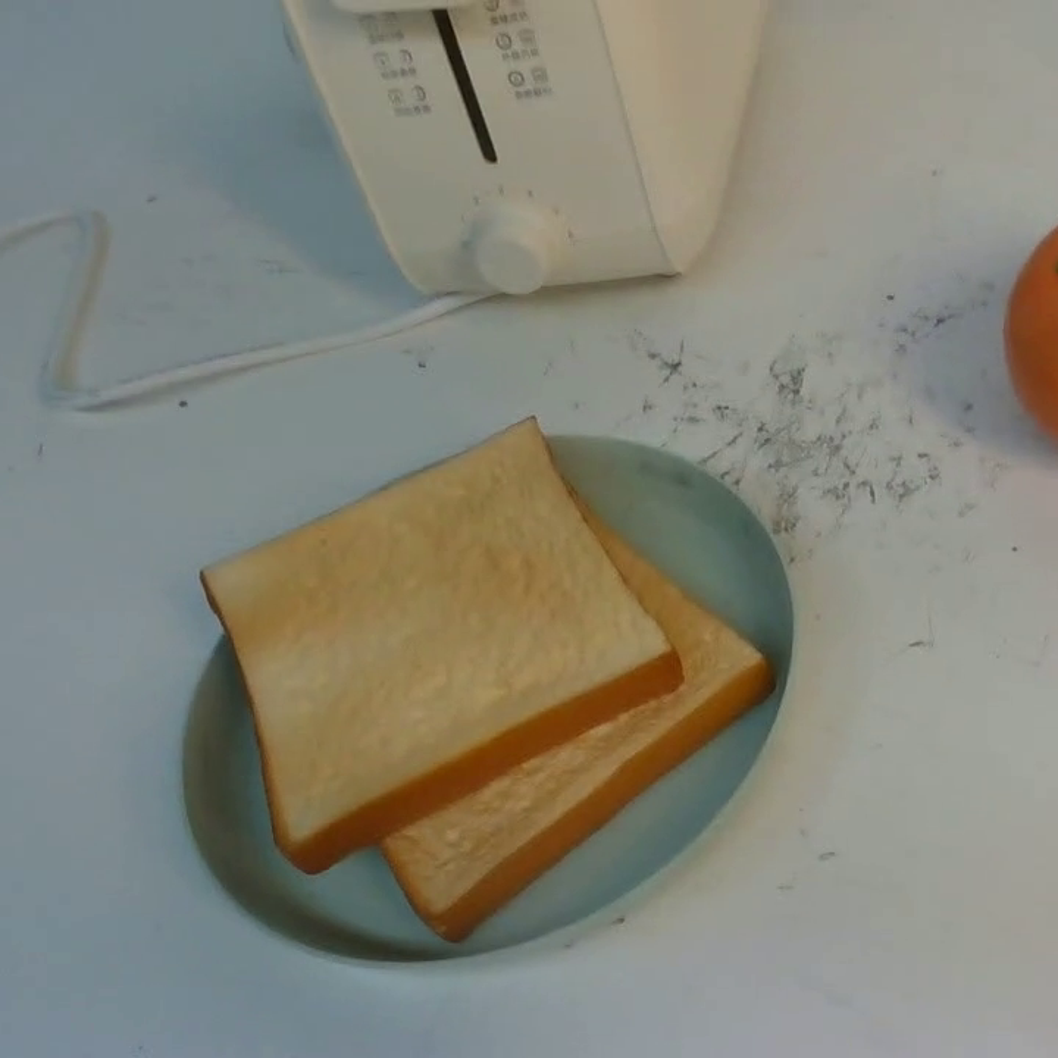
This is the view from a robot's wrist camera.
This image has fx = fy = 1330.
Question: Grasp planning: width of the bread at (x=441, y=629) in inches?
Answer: Probably around 4.3 in.

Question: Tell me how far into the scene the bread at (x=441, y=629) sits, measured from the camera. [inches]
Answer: I'd say 14.8 in.

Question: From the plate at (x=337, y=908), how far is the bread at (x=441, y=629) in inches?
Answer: Close to 3.2 in.

